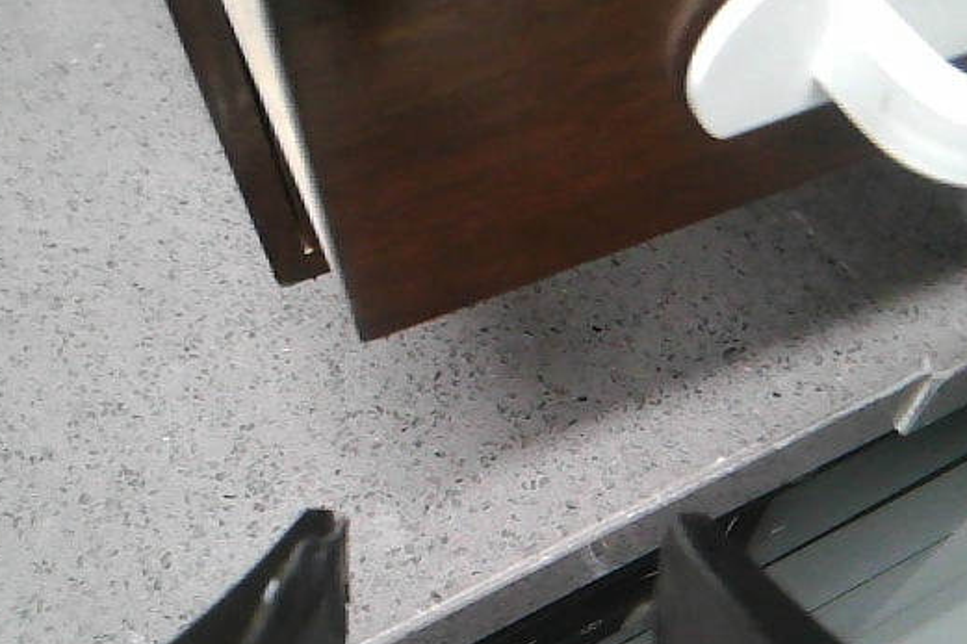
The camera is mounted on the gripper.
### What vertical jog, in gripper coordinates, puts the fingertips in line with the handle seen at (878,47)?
6.2 cm up

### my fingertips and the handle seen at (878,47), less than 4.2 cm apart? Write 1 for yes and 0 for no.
0

